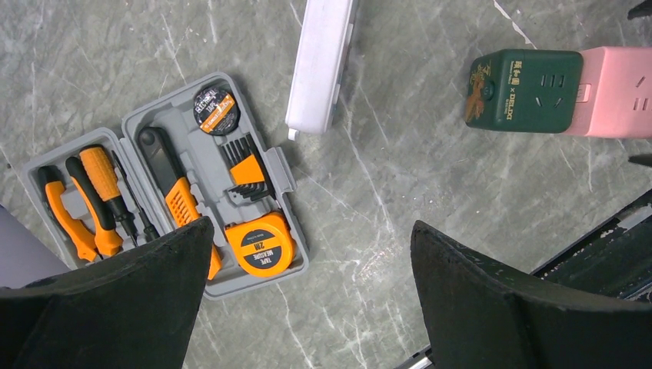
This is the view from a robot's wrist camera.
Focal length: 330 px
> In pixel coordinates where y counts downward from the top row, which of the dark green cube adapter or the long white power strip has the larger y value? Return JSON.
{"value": "the dark green cube adapter"}
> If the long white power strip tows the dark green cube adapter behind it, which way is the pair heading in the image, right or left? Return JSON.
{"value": "left"}
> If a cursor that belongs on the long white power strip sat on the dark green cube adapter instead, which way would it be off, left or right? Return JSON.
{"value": "right"}
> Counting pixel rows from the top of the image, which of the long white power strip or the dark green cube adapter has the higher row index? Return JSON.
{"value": "the dark green cube adapter"}
